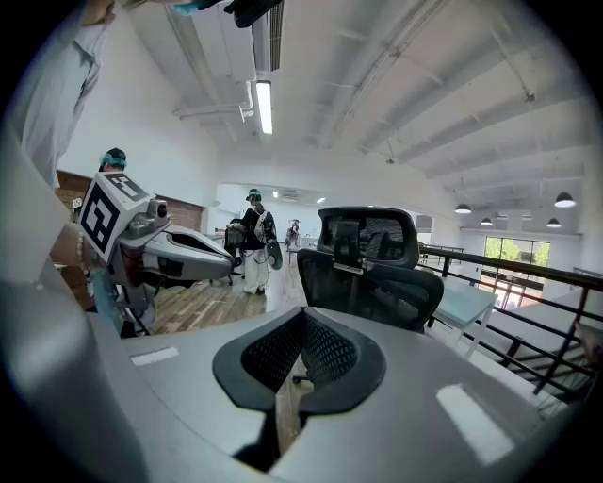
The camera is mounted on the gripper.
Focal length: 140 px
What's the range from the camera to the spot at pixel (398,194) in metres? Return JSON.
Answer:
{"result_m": 3.70}
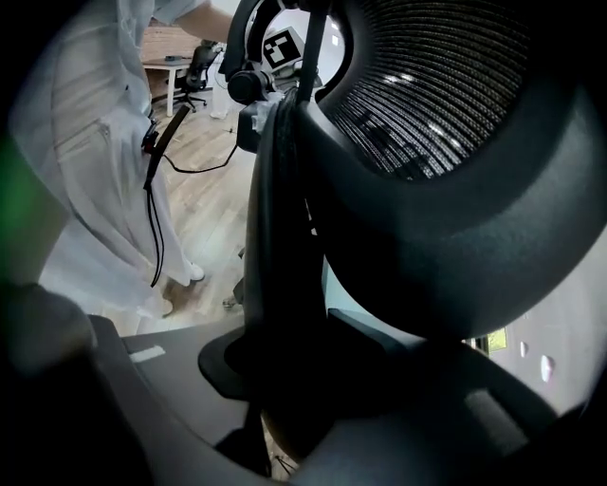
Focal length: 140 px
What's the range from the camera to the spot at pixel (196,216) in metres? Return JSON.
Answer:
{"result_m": 0.96}
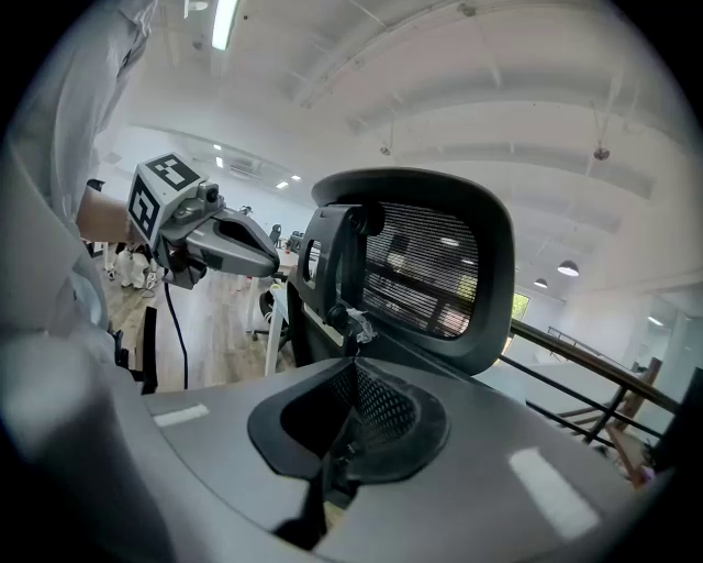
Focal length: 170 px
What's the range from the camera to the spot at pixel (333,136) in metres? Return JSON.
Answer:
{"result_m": 2.61}
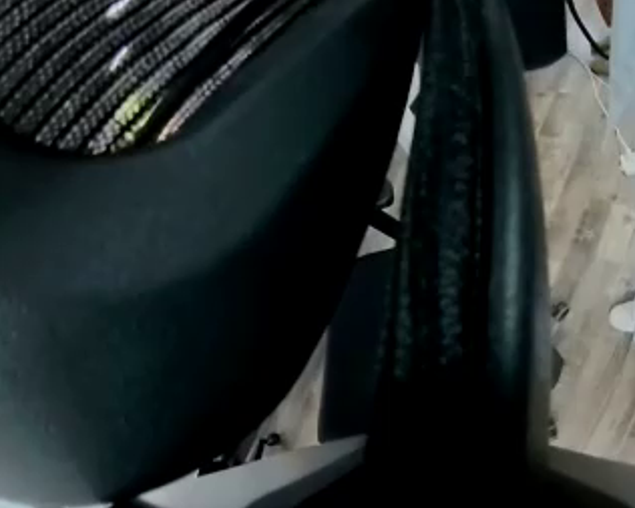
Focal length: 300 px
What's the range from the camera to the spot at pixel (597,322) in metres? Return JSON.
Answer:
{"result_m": 0.65}
